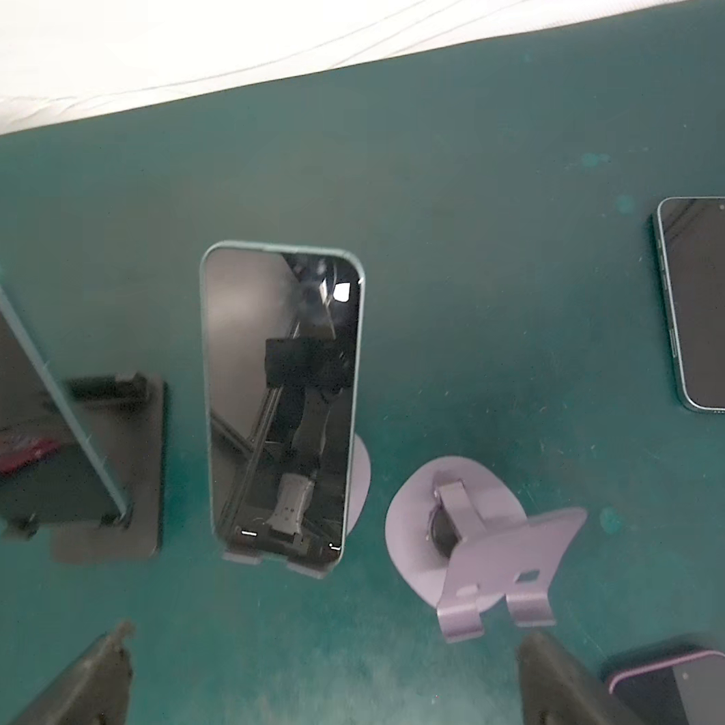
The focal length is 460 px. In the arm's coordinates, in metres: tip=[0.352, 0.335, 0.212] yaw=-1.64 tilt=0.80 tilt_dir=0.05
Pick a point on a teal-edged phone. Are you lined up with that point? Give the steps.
Teal-edged phone: at (281, 396)
Where the gripper would land if lowered straight down: (358, 593)
Error right in the picture ~ -0.028 m
Error up in the picture ~ 0.084 m
Picture right, in the arm's axes = (cos(yaw), sin(yaw)) = (cos(-1.64), sin(-1.64)) = (-0.069, -0.998)
Picture up, in the arm's axes = (-sin(yaw), cos(yaw)) = (0.998, -0.069)
Move = error right * picture right + error up * picture up = -0.028 * (-0.069, -0.998) + 0.084 * (0.998, -0.069) = (0.086, 0.022) m
New position = tip + move = (0.352, 0.335) + (0.086, 0.022) = (0.438, 0.357) m
Length of the move = sqrt(0.086**2 + 0.022**2) = 0.089 m
Lined up (within 0.02 m)? 0.089 >= 0.02, so no
